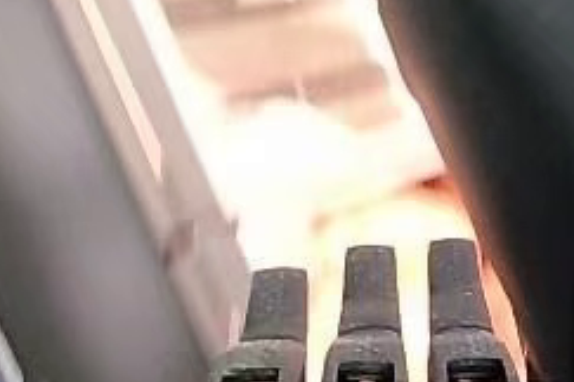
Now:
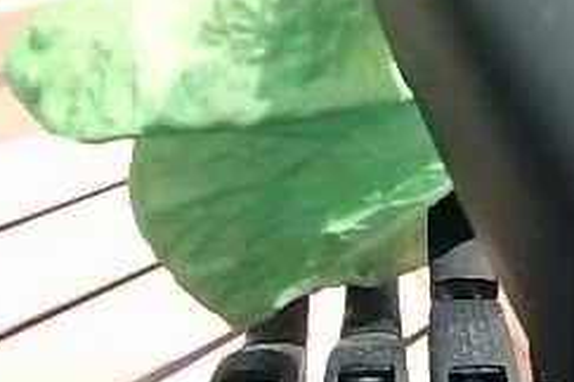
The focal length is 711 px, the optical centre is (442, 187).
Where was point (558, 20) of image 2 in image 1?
moved
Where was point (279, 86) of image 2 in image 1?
out of view
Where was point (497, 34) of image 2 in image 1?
on the gripper
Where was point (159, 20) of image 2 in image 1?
out of view
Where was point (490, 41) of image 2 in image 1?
on the gripper
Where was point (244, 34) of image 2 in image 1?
out of view
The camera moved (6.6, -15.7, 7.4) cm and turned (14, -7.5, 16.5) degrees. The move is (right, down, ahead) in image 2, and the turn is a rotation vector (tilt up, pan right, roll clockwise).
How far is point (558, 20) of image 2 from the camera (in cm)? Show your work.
Match in image 1: it moved, so can't triangulate
Depth by eye ≈ 6.1 cm
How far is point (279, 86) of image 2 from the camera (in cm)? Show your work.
Match in image 1: out of view, so can't triangulate
Depth by eye ≈ 11.3 cm
